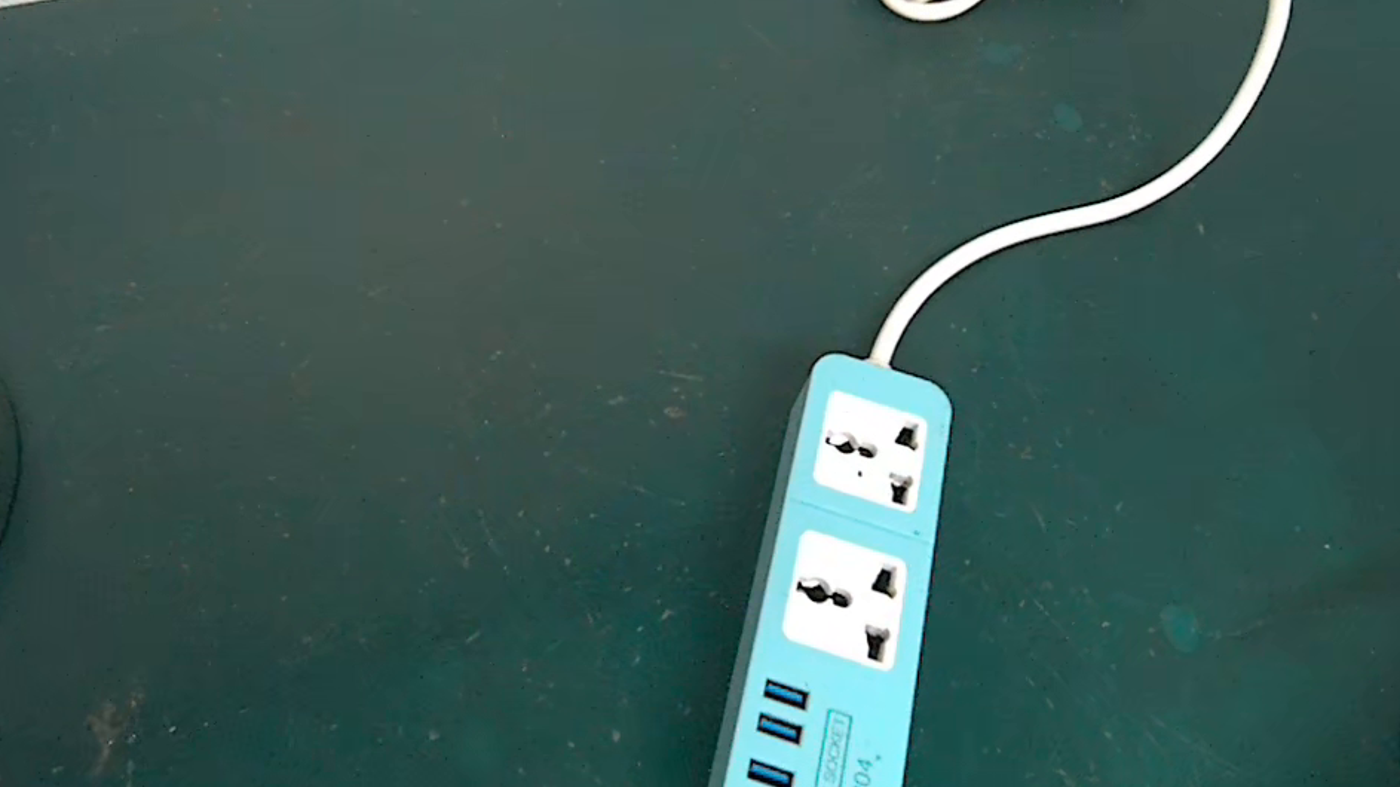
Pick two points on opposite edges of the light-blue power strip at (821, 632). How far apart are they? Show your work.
Physical span ≈ 5.2 cm
Edges: (747, 618), (917, 652)
Apparent span = √((917 - 747)² + (652 - 618)²) = 173 px
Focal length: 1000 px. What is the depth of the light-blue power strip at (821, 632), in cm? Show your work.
Depth = focal length × physical span / apparent span = 1000 × 5.2 / 173 = 30.1 cm
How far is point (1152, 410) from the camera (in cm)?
37.6
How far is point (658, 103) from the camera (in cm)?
42.6
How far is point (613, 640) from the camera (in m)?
0.318
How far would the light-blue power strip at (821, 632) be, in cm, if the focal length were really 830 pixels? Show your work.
Depth = focal length × physical span / apparent span = 830 × 5.2 / 173 = 24.9 cm
